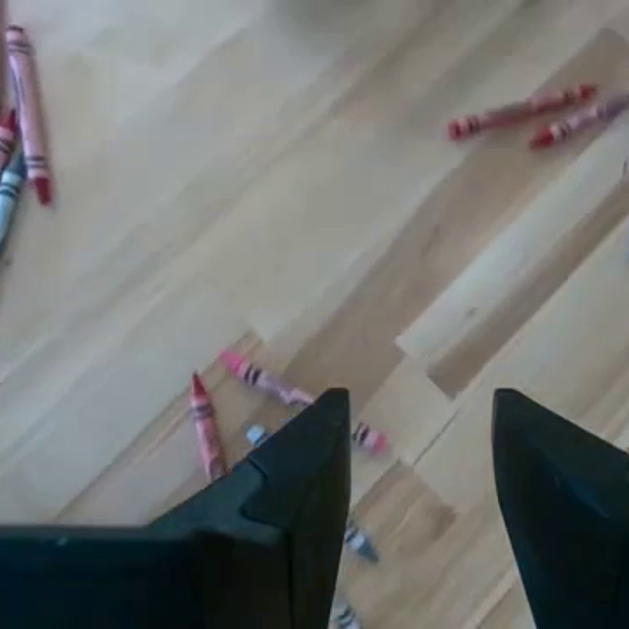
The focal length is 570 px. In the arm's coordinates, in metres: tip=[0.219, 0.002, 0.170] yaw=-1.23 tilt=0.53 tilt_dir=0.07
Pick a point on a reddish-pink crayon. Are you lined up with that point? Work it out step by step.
Reddish-pink crayon: pixel (0, 147)
Going straight down, the gripper lands at: (341, 415)
Error right in the picture ≈ -0.171 m
Error up in the picture ≈ 0.132 m
Picture right, in the arm's axes = (cos(yaw), sin(yaw)) = (cos(-1.23), sin(-1.23)) = (0.334, -0.942)
Picture up, in the arm's axes = (-sin(yaw), cos(yaw)) = (0.942, 0.334)
Move = error right · picture right + error up · picture up = -0.171 · (0.334, -0.942) + 0.132 · (0.942, 0.334) = (0.067, 0.205) m
Goal = tip + move = (0.219, 0.002) + (0.067, 0.205) = (0.286, 0.207) m
Distance to move = √(0.067² + 0.205²) = 0.216 m
Lined up (within 0.02 m)? 0.216 ≥ 0.02, so no
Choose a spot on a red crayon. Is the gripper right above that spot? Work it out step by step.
Red crayon: pixel (544, 103)
Going straight down, the gripper lands at: (341, 415)
Error right in the picture ≈ 0.114 m
Error up in the picture ≈ 0.174 m
Picture right, in the arm's axes = (cos(yaw), sin(yaw)) = (cos(-1.23), sin(-1.23)) = (0.334, -0.942)
Picture up, in the arm's axes = (-sin(yaw), cos(yaw)) = (0.942, 0.334)
Move = error right · picture right + error up · picture up = 0.114 · (0.334, -0.942) + 0.174 · (0.942, 0.334) = (0.202, -0.049) m
Goal = tip + move = (0.219, 0.002) + (0.202, -0.049) = (0.421, -0.047) m
Distance to move = √(0.202² + (-0.049)²) = 0.208 m
Lined up (within 0.02 m)? 0.208 ≥ 0.02, so no
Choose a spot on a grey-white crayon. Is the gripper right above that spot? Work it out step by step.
Grey-white crayon: pixel (6, 200)
Going straight down, the gripper lands at: (341, 415)
Error right in the picture ≈ -0.165 m
Error up in the picture ≈ 0.104 m
Picture right, in the arm's axes = (cos(yaw), sin(yaw)) = (cos(-1.23), sin(-1.23)) = (0.334, -0.942)
Picture up, in the arm's axes = (-sin(yaw), cos(yaw)) = (0.942, 0.334)
Move = error right · picture right + error up · picture up = -0.165 · (0.334, -0.942) + 0.104 · (0.942, 0.334) = (0.043, 0.190) m
Goal = tip + move = (0.219, 0.002) + (0.043, 0.190) = (0.262, 0.192) m
Distance to move = √(0.043² + 0.190²) = 0.195 m
Lined up (within 0.02 m)? 0.195 ≥ 0.02, so no
